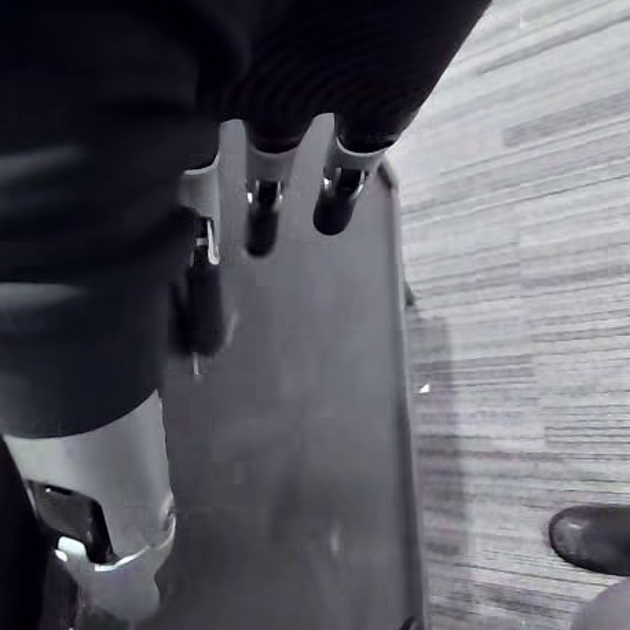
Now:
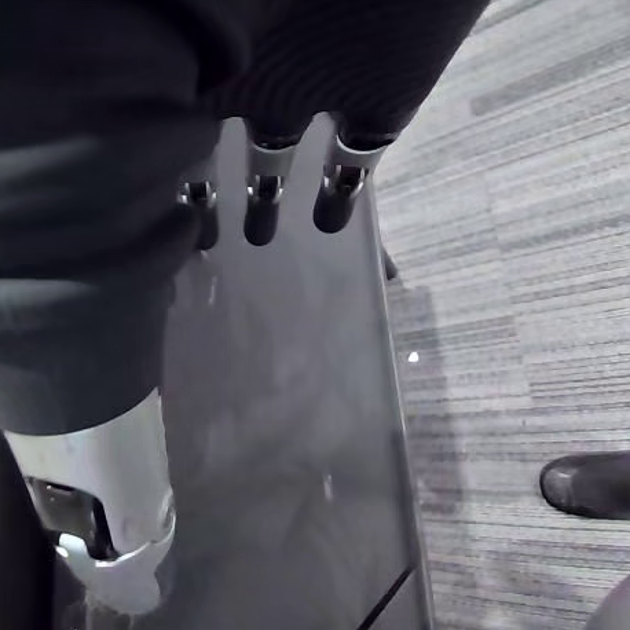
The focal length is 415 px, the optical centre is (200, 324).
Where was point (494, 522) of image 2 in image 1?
[498, 568]
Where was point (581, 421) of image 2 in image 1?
[596, 471]
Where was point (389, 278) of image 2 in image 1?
[407, 305]
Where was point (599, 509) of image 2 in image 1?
[609, 564]
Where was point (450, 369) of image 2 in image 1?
[463, 405]
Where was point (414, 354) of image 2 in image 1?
[426, 386]
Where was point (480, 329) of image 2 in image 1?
[498, 366]
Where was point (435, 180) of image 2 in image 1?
[461, 209]
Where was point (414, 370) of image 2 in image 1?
[425, 403]
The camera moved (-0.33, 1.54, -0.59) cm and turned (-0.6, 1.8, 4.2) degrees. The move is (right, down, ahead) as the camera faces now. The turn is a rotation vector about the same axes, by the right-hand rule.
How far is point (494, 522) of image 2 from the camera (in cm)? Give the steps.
In image 1: (498, 568)
Lens distortion: small
Without the rotation = (498, 568) rotated by (0.6, -1.8, -4.2) degrees = (493, 536)
Disparity in y = 536 - 522 = 14 px
Pixels from centre = 536 - 324 = 212 px
Depth = (focal length * move down - pixels from centre * move ahead) / disparity = (415 * 1.54 - 212 * (-0.59)) / 14 = (639.1 - (-125.08)) / 14 = 764.18 / 14 = 54.6 cm
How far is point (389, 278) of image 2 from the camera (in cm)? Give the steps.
In image 1: (407, 305)
Lens distortion: small
Without the rotation = (407, 305) rotated by (0.6, -1.8, -4.2) degrees = (389, 287)
Disparity in y = 287 - 278 = 9 px, too small to triangulate
Depth ~ 69.0 cm
